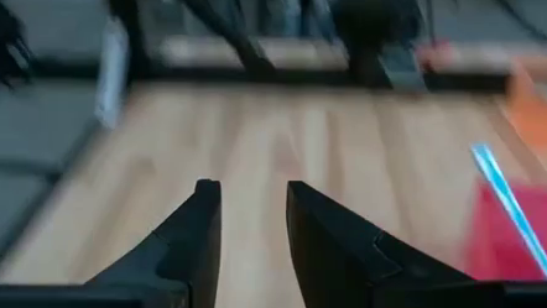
<question>Which lies at a shorter distance from the camera: the spot at pixel x=519, y=171 or the spot at pixel x=86, y=73?
[a] the spot at pixel x=86, y=73
[b] the spot at pixel x=519, y=171</question>
<answer>b</answer>
<question>Of the spot at pixel x=77, y=194 and the spot at pixel x=316, y=302, which one is farther from the camera?
[a] the spot at pixel x=77, y=194
[b] the spot at pixel x=316, y=302</question>
<answer>a</answer>
<question>The spot at pixel x=504, y=163 or the spot at pixel x=76, y=235: which one is farther away from the camera?
[a] the spot at pixel x=76, y=235
[b] the spot at pixel x=504, y=163</question>
<answer>b</answer>
